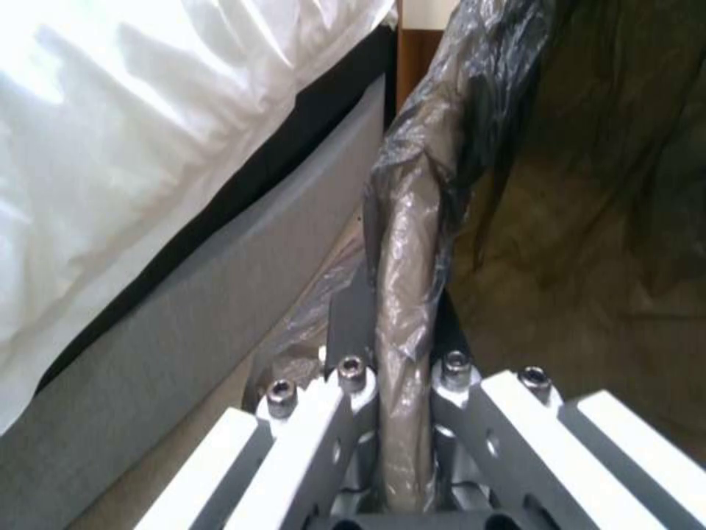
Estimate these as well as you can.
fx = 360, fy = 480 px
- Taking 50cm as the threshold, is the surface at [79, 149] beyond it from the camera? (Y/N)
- N
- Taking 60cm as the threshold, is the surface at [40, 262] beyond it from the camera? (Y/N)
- N
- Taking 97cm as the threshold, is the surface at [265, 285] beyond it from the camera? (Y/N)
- N
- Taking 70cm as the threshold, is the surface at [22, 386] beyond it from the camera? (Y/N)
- N
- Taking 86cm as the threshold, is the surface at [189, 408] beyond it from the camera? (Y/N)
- N
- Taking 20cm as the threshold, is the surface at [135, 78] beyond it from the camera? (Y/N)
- Y
